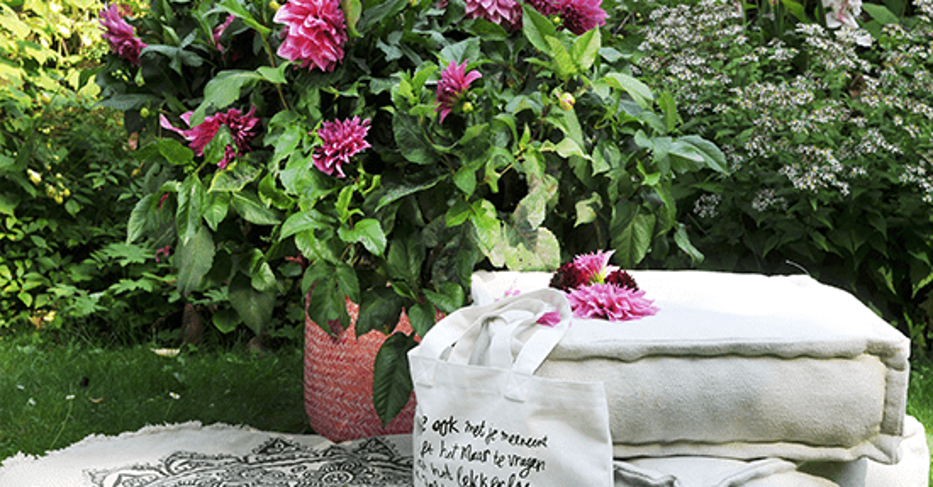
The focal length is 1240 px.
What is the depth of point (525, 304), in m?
1.906
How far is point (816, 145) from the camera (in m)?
2.922
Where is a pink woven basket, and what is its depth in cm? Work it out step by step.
Location: (346, 382)
Opposite edges: (346, 302), (358, 436)
Apparent span = sqrt((358 - 346)^2 + (436 - 302)^2) = 135 px
Physical span ≈ 26.0 cm
Depth = focal length * physical span / apparent span = 1240 * 26.0 / 135 = 238.8 cm
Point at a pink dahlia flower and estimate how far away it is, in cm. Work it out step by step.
Location: (211, 129)
Opposite edges: (163, 128), (255, 133)
Apparent span = sqrt((255 - 163)^2 + (133 - 128)^2) = 92 px
Physical span ≈ 16.0 cm
Depth = focal length * physical span / apparent span = 1240 * 16.0 / 92 = 215.7 cm
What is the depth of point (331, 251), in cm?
207.1
